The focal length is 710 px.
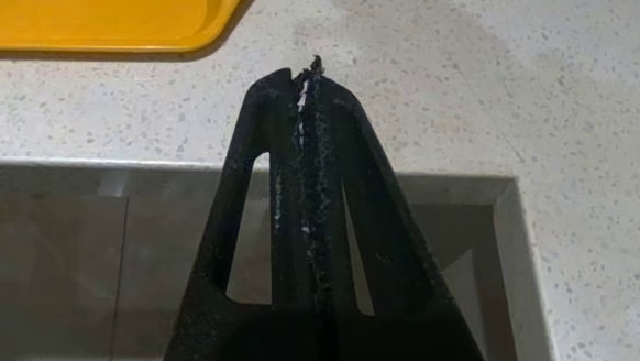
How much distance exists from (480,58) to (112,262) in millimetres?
957

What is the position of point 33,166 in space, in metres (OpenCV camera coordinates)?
(-0.142, -0.007, 0.339)

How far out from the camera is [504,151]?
0.37 meters

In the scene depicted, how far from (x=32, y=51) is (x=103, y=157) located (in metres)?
0.07

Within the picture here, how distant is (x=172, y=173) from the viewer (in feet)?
1.14

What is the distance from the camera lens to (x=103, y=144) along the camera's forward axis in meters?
0.34

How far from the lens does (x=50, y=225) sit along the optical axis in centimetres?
122.9

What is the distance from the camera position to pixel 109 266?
3.964 feet

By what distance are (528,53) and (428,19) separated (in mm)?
57

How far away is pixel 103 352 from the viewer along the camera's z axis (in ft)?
3.75

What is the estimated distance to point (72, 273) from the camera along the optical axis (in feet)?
3.92

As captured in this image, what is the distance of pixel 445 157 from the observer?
0.36 meters

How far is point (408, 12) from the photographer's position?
39.9cm

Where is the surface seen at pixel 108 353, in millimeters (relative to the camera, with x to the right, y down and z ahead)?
(-344, 280, 1141)

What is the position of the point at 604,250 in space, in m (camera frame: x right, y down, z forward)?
(0.131, 0.032, 0.355)

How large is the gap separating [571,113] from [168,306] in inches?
36.58

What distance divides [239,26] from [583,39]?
0.628 feet
